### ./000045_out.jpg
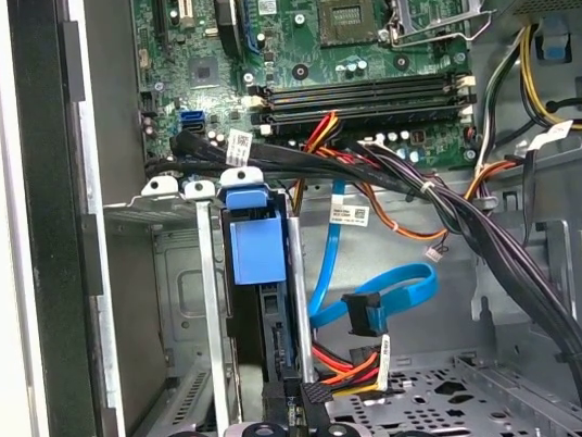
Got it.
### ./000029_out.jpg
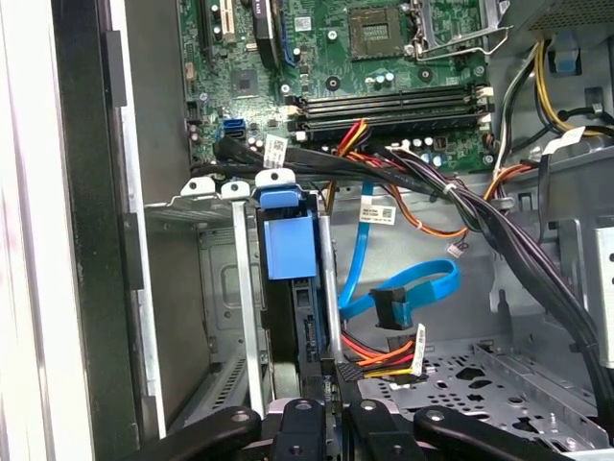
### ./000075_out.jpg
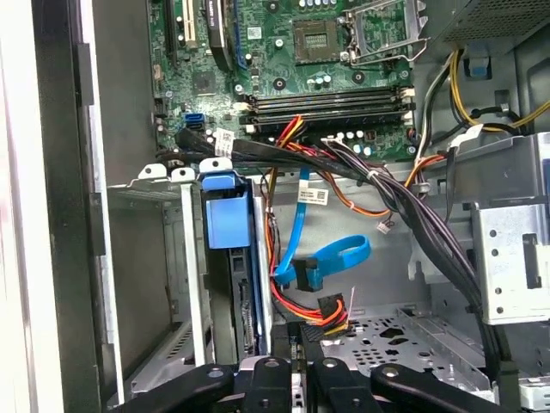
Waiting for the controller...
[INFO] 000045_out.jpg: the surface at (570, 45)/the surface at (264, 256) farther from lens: the surface at (570, 45)
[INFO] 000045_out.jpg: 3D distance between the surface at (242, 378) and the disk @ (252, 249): 0.055 m
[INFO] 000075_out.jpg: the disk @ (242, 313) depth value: 0.186 m
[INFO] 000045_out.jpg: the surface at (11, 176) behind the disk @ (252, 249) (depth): 0.153 m
